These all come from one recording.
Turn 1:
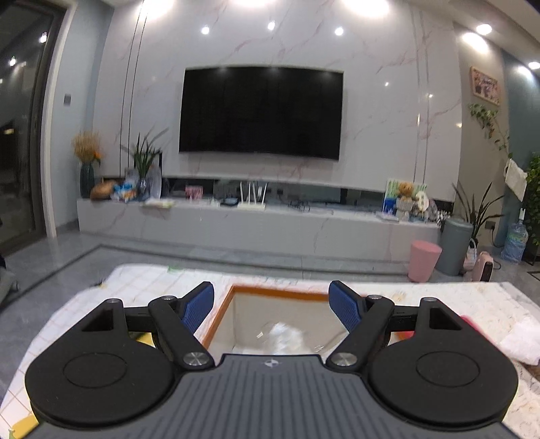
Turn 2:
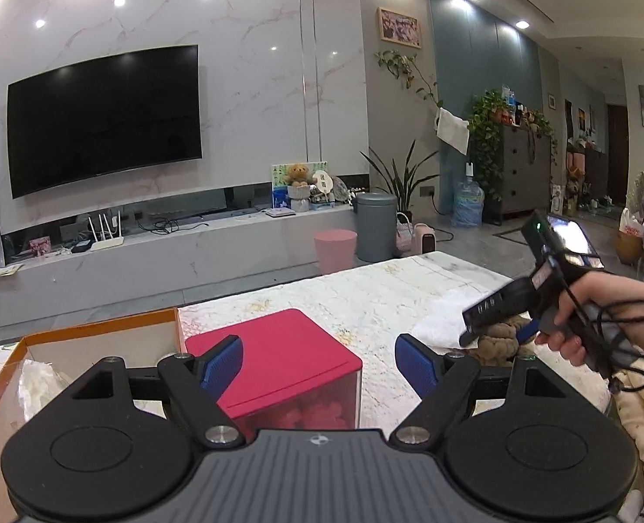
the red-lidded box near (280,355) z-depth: 0.25 metres
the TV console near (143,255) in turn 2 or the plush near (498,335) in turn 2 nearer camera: the plush
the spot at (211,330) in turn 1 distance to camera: 0.25 metres
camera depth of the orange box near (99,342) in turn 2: 0.29 metres
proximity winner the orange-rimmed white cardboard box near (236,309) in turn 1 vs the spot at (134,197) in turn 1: the orange-rimmed white cardboard box near (236,309) in turn 1
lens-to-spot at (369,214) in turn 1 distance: 1.77 metres
